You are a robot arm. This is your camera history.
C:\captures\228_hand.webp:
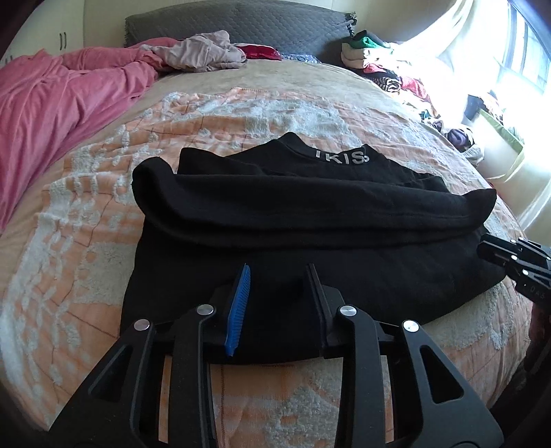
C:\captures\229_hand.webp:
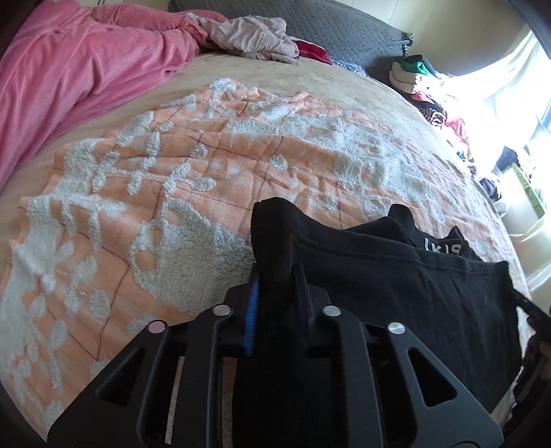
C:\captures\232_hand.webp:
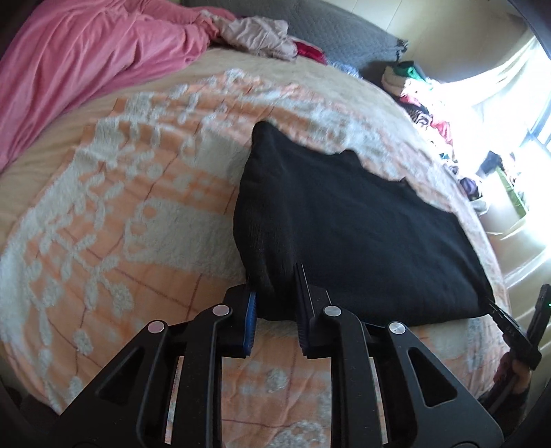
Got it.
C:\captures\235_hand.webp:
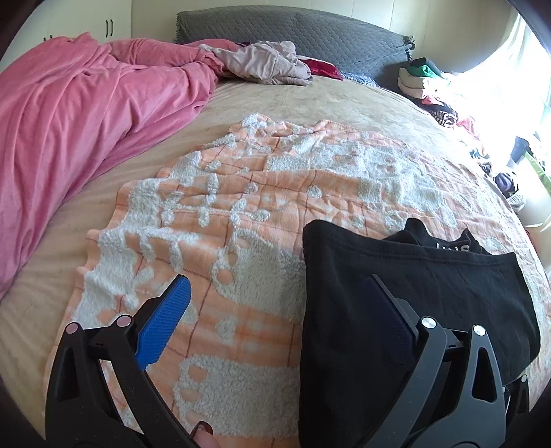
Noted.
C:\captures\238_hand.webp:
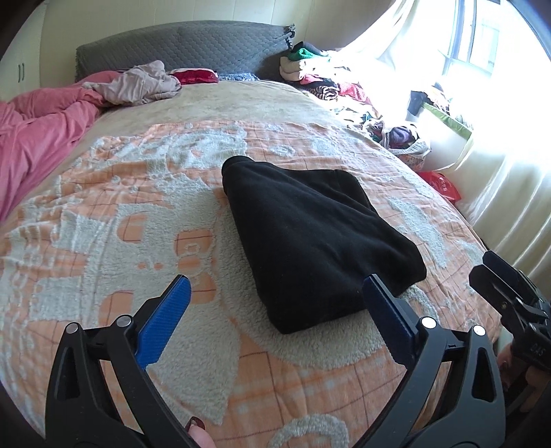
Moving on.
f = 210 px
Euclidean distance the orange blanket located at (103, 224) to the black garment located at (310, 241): 28.4 cm
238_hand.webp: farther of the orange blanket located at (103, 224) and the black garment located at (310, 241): The orange blanket
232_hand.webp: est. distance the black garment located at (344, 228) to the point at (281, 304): 10.9 cm
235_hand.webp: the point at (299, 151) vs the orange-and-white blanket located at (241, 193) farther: The point at (299, 151)
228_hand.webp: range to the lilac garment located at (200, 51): 71.7 cm
